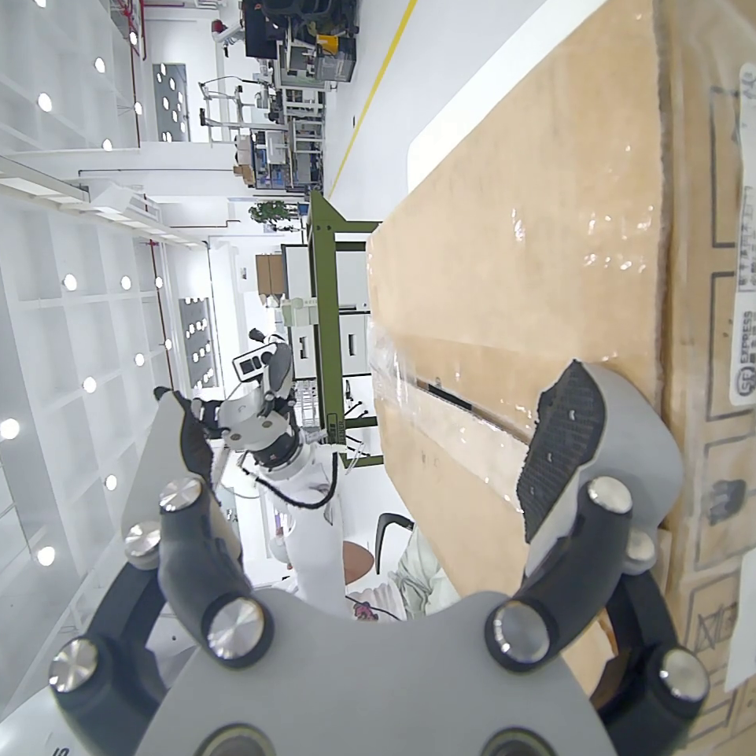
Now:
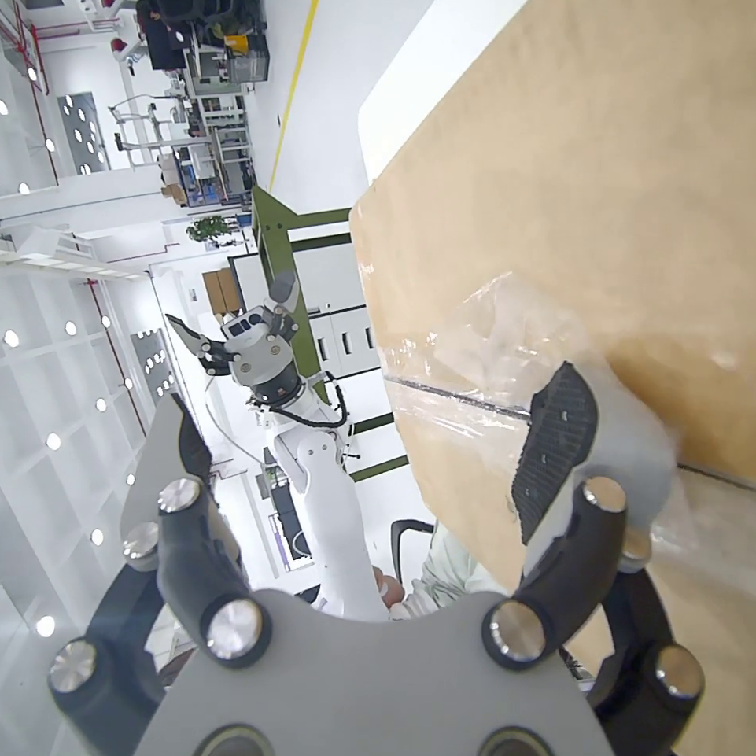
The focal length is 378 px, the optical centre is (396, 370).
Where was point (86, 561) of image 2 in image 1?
[97, 503]
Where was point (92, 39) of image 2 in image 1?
[194, 14]
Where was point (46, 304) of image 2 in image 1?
[108, 255]
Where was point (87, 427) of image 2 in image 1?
[123, 378]
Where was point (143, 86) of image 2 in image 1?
[234, 68]
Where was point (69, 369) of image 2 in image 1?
[117, 319]
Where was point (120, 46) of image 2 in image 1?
[220, 27]
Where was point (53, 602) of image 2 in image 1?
[58, 535]
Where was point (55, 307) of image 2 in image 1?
[115, 260]
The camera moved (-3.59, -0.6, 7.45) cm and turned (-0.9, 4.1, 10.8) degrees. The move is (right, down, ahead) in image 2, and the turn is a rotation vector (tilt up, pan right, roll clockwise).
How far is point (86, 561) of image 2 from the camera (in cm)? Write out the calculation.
In image 1: (97, 503)
Lens distortion: too large to triangulate
Depth by eye ≈ 431.6 cm
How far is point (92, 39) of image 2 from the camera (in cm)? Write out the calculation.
In image 1: (194, 14)
Lens distortion: too large to triangulate
Depth by eye ≈ 441.0 cm
